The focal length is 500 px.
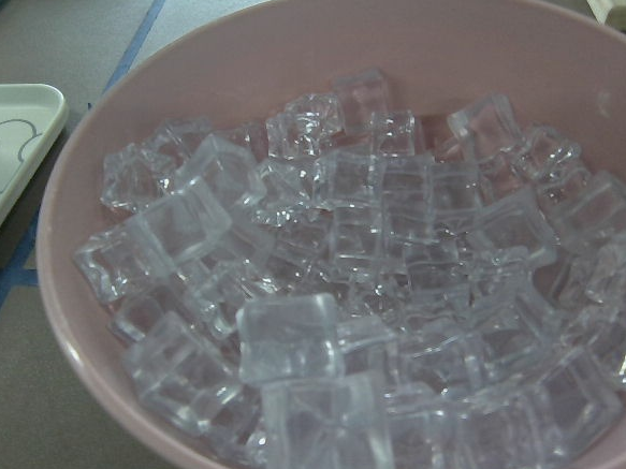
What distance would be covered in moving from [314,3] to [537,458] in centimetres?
18.4

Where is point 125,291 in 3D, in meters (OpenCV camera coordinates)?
(-0.056, 0.017, 0.150)

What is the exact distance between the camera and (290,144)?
21.6cm

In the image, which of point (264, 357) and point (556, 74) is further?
point (556, 74)

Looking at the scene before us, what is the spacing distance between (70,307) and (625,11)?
38.1 centimetres

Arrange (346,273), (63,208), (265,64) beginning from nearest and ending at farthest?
(63,208), (346,273), (265,64)

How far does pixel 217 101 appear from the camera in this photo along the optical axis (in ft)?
0.695

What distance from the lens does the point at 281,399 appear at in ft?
0.380

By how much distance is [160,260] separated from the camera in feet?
0.505

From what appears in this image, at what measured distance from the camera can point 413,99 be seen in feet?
0.759

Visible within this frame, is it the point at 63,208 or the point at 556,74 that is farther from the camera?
the point at 556,74

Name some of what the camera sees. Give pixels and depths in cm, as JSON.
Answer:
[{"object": "smooth pink bowl", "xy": [297, 25], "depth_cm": 21.3}]

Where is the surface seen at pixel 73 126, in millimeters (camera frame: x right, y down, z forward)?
(-157, -71, 332)

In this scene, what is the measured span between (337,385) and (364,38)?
15.9 centimetres

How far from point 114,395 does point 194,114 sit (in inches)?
5.15

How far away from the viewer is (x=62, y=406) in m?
0.212

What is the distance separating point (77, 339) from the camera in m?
0.117

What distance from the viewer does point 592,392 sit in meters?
0.126
